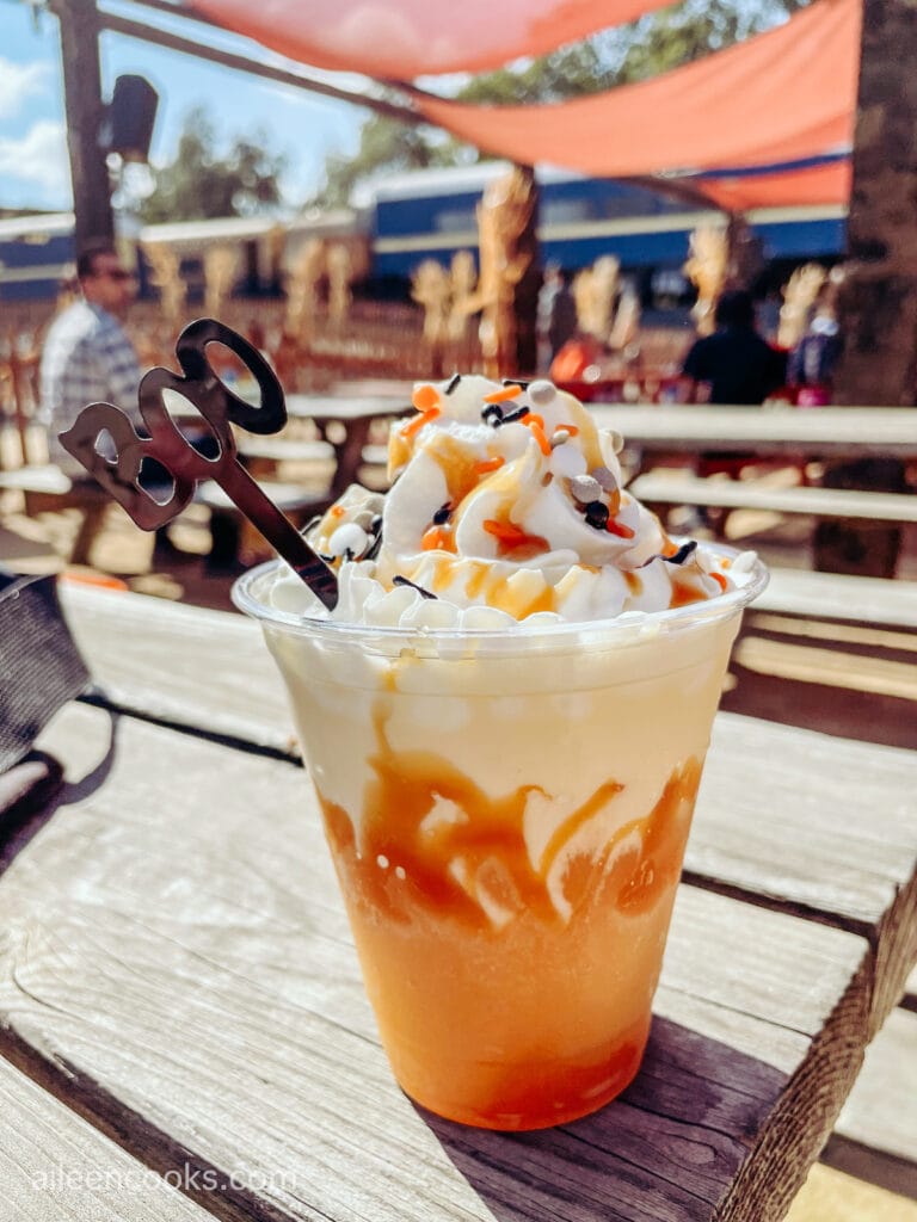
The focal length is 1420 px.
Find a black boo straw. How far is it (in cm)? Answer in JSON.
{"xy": [185, 452], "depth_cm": 26.4}
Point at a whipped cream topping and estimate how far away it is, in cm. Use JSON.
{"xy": [505, 522], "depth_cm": 30.1}
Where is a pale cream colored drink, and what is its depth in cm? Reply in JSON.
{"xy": [506, 752], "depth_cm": 25.9}
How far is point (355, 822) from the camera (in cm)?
27.9
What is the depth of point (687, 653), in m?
0.27
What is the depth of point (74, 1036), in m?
0.29
